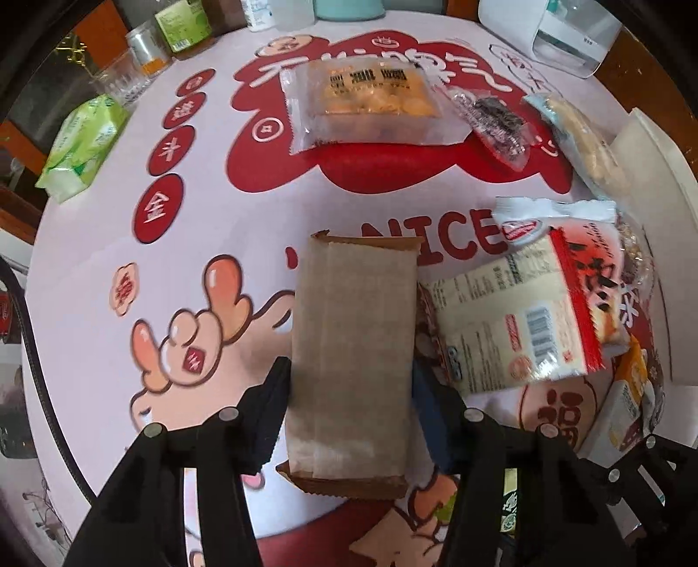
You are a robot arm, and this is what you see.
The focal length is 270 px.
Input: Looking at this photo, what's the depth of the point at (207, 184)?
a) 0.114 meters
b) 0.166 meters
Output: b
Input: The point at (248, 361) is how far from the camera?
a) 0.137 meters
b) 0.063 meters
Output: a
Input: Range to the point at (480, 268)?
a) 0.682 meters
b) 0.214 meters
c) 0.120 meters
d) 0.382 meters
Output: c
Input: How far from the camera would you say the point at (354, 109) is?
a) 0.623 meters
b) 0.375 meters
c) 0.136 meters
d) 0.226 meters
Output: c
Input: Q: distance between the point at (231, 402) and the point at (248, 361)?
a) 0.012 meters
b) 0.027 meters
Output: b
